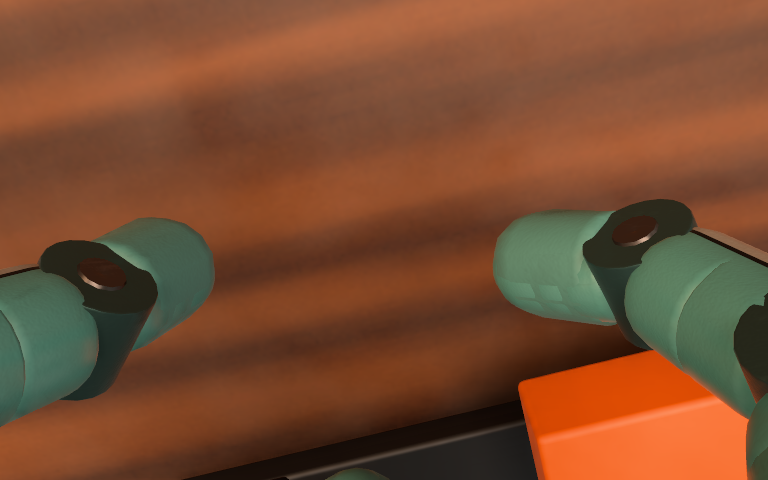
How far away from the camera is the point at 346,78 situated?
189 millimetres

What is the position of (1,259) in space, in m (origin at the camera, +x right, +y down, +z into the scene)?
(-0.110, 0.006, 0.207)

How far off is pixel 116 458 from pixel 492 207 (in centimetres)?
15.1

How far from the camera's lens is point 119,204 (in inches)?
7.94

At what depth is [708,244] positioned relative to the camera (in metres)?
0.10

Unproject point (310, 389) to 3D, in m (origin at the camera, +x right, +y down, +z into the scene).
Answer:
(-0.024, 0.048, 0.233)

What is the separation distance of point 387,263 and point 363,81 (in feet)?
0.18

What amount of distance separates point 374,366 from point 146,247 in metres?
0.13

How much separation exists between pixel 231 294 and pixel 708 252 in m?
0.15

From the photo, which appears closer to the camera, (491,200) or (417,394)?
(491,200)

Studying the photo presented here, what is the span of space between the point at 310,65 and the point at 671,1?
0.09 meters

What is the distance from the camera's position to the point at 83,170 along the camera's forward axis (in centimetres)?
19.7

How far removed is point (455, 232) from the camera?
0.690ft

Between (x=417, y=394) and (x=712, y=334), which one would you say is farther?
(x=417, y=394)

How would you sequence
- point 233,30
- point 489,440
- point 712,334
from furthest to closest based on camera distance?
point 489,440 > point 233,30 > point 712,334

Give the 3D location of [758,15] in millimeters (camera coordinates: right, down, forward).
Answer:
(97, -58, 187)

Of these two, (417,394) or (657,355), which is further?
(417,394)

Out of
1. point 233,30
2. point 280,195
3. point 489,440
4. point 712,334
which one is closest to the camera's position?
point 712,334

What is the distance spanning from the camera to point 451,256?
8.42 inches

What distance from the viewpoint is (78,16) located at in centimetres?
17.9

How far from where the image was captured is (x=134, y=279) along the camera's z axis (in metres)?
0.11

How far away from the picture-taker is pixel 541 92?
193mm

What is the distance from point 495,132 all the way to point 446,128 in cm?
1.4
